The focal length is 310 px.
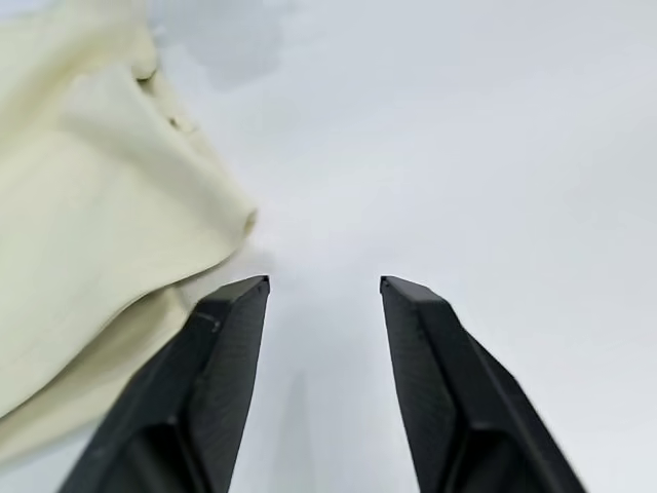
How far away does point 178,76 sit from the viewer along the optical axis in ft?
0.688

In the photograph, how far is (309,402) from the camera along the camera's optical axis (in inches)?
4.55

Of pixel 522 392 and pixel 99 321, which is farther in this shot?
pixel 99 321

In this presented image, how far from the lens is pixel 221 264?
0.467ft

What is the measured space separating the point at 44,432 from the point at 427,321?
148mm

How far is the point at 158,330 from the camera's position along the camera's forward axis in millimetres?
129

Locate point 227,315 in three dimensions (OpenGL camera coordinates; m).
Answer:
(-0.022, -0.011, -0.068)

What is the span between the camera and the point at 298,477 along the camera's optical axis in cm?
10.5

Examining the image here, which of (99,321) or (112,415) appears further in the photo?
(99,321)

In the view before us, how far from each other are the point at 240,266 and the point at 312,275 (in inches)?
1.31

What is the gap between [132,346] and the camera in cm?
12.7

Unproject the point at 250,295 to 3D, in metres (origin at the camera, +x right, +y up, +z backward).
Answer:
(-0.021, -0.008, -0.083)

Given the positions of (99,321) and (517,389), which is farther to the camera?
(99,321)

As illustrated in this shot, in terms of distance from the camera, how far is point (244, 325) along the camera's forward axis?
78 millimetres

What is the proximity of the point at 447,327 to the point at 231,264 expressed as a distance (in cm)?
10.4

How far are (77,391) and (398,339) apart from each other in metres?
0.128

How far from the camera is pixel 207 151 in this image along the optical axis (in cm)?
17.4

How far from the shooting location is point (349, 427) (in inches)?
4.35

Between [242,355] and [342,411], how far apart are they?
55mm

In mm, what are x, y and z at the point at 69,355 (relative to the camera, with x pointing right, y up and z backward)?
(-102, -36, -123)

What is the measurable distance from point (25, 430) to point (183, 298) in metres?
0.075
